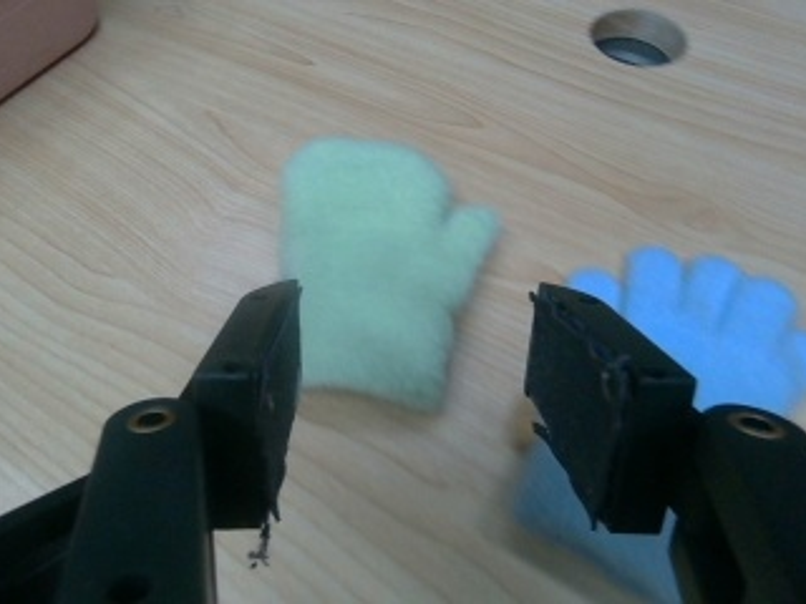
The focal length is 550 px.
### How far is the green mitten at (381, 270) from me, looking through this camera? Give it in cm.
19.9 cm

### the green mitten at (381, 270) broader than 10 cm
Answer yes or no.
no

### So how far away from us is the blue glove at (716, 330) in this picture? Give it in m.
0.191 m

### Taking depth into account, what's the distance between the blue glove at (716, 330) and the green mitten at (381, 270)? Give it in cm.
12.0 cm

